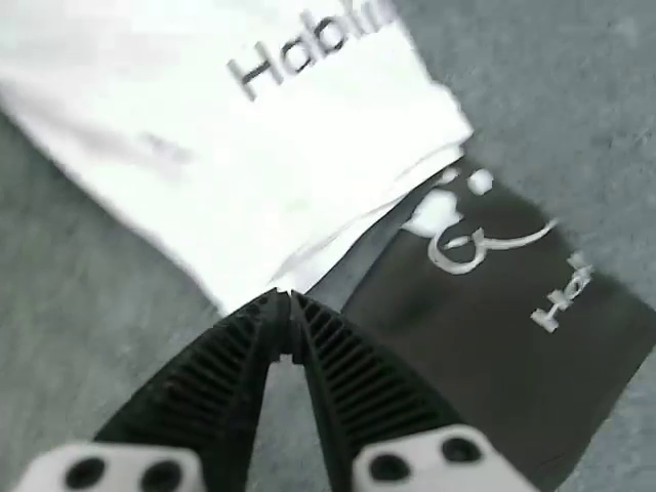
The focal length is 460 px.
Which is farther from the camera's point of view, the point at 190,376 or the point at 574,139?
the point at 574,139

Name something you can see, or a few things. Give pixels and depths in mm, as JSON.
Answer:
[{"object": "white shirt", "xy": [205, 173], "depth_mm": 212}]

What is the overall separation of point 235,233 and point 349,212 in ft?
0.18

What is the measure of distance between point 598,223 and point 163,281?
0.24 meters

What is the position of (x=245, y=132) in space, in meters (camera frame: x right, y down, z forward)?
(-0.035, -0.048, 0.211)

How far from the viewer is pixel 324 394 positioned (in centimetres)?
9.5

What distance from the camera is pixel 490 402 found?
253 millimetres

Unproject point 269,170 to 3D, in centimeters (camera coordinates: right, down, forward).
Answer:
(-2.5, -3.2, 21.5)

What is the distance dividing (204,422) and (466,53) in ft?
0.70

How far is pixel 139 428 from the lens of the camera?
8.2 centimetres

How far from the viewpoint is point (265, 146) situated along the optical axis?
21.3 cm

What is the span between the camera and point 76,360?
22.6 centimetres

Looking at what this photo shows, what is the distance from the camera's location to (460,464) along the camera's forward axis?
0.07 meters

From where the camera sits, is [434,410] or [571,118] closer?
[434,410]

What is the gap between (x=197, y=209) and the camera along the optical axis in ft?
0.71

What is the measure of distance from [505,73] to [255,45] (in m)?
0.13

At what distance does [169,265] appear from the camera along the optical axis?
0.22 m
